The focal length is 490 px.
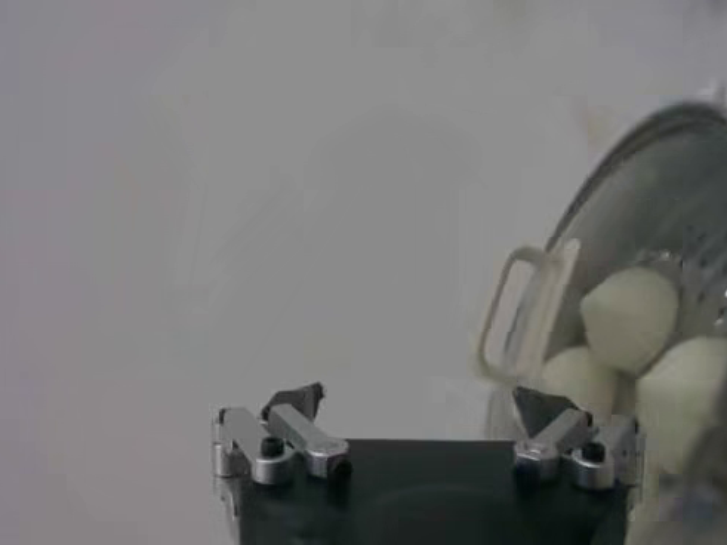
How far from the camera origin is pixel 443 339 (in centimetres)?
63.7

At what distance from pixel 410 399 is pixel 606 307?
13.24 inches

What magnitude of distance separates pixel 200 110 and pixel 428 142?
1.011 feet

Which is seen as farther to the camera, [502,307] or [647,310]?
[502,307]

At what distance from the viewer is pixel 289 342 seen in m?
0.645

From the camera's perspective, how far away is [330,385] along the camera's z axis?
0.634m

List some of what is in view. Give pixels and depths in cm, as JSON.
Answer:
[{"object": "steamer", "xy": [664, 193], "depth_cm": 33.7}]

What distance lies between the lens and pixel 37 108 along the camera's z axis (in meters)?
0.652

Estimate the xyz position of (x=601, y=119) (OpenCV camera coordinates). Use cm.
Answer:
(33.3, -21.4, 65.3)

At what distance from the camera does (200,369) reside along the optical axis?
2.108 ft

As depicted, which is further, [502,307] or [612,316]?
[502,307]

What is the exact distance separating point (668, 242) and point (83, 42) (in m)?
0.724

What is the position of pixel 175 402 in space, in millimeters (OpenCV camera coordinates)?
(-238, 165, 637)

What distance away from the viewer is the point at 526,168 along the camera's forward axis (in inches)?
25.39

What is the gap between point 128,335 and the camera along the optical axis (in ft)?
2.100

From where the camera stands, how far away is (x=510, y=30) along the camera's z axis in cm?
67.4

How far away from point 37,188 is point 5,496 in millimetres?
381
